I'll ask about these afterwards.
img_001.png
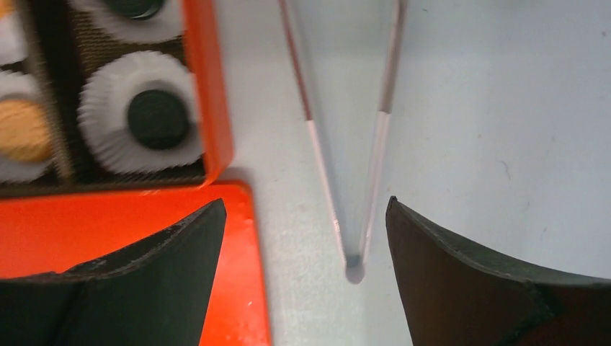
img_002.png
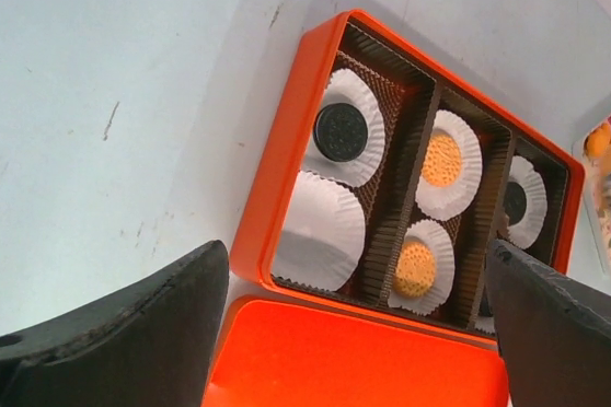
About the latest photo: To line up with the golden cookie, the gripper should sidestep right.
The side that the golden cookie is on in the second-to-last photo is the left.
